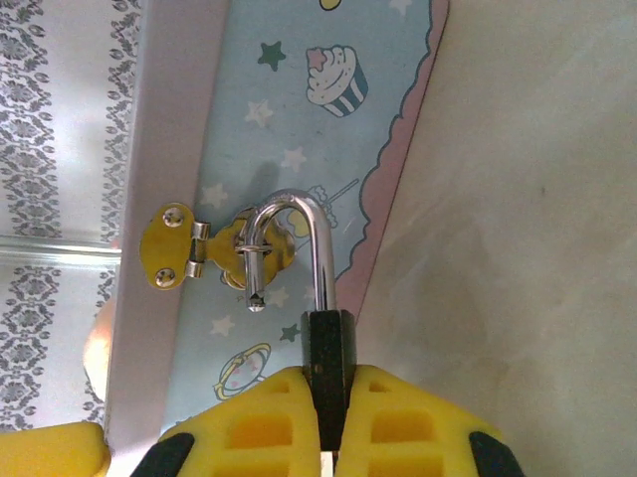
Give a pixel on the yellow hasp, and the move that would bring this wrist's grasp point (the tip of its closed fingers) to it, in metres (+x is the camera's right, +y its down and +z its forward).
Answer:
(174,246), offset (-0.036, -0.034, 0.003)

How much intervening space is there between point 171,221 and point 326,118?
47mm

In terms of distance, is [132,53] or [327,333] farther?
[132,53]

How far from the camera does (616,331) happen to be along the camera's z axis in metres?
0.065

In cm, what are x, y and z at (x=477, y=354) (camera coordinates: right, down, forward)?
(3.7, 2.6, 9.0)

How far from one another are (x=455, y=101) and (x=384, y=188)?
0.101 ft

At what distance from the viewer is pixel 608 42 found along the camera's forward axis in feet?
0.231

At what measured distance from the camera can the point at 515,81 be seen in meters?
0.087

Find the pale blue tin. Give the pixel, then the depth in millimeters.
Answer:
(299, 119), 100 millimeters

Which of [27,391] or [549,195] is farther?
[27,391]

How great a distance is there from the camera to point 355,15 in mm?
96

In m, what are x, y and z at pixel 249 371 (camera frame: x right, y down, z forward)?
(-0.022, 0.041, 0.124)

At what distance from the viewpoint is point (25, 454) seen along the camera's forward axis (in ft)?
0.327

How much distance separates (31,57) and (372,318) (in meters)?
0.516

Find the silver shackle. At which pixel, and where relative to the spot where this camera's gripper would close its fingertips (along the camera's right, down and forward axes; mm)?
[321, 248], offset (0, -34, -1)

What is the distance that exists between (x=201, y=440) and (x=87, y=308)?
0.761m

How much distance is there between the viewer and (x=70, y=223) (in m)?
0.682

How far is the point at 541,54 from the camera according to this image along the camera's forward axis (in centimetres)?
8.2

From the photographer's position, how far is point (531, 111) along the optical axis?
0.083m

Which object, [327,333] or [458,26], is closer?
[327,333]
